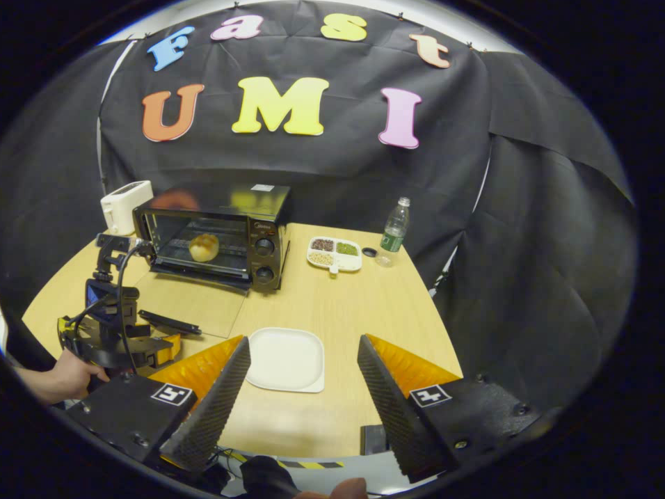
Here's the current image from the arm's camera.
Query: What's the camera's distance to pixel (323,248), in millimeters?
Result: Close to 643 mm.
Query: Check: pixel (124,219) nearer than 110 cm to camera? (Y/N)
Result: Y.
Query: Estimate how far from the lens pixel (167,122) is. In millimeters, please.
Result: I'd estimate 576 mm.
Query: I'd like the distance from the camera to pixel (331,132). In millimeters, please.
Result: The depth is 732 mm.
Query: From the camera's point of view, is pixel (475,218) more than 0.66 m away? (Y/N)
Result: Y.
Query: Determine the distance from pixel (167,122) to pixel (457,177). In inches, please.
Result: I'd say 49.7 in.
